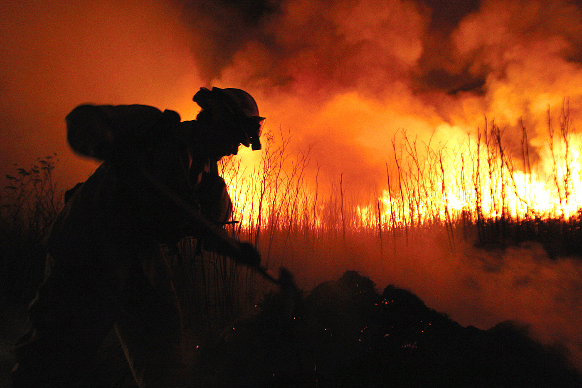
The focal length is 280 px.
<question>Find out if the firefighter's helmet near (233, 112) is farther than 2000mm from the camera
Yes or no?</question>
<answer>No</answer>
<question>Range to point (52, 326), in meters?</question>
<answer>Approximately 0.867m.</answer>
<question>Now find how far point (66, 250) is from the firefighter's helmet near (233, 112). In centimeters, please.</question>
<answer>The distance is about 71.7cm.</answer>
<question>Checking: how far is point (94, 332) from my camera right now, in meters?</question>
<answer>0.930m from the camera.</answer>
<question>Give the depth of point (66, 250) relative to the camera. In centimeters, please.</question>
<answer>The depth is 86.9cm.</answer>
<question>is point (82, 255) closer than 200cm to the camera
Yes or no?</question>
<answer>Yes</answer>
